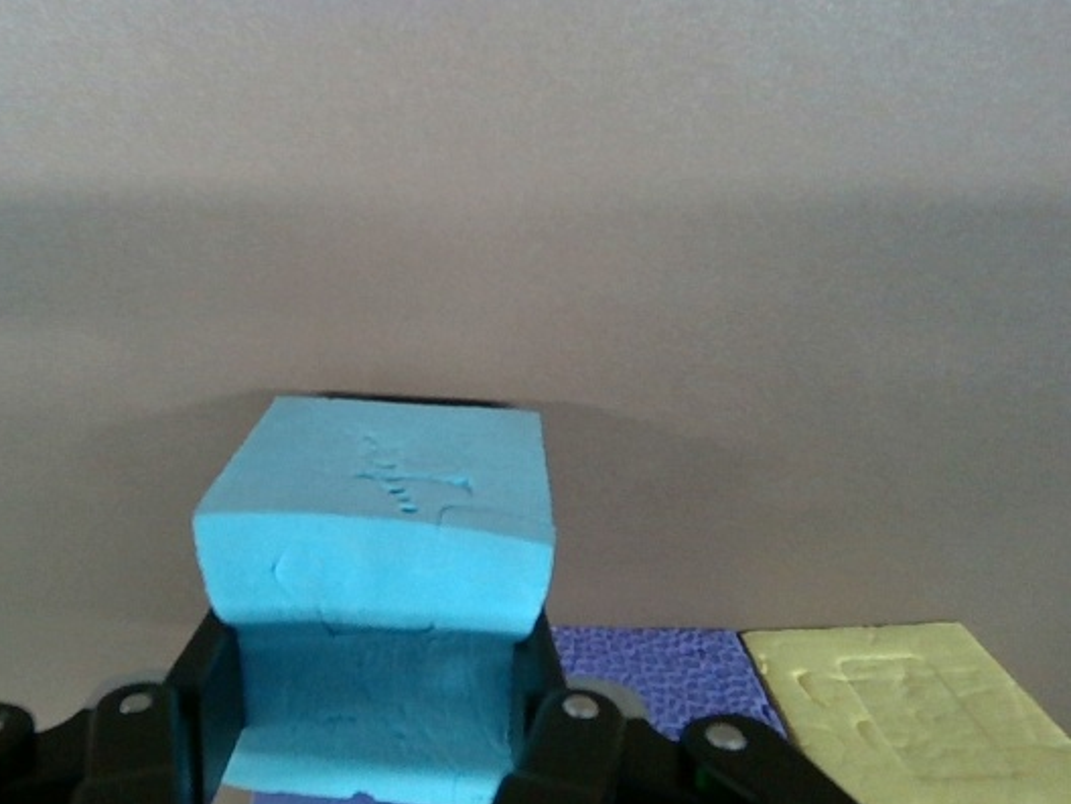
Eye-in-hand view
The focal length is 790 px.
Q1. Estimate the light blue block @ 374,537's real width, not how big it looks in the image.
A1. 57 mm

